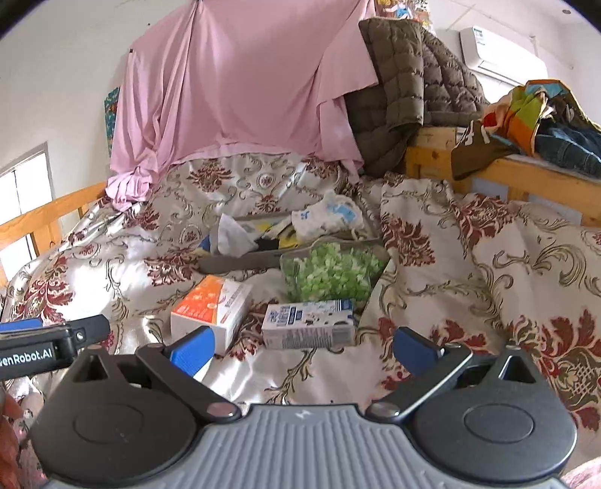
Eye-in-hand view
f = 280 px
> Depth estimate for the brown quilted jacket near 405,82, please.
27.9 in
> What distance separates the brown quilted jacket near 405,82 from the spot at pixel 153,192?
36.2 in
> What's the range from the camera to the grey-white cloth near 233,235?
19.5 in
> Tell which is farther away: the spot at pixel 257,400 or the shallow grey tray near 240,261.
The shallow grey tray near 240,261
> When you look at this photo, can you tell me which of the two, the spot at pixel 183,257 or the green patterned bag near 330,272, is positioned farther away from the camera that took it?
The spot at pixel 183,257
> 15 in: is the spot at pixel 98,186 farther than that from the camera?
Yes
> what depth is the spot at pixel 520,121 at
15.3 in
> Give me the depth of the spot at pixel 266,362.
12.7 in
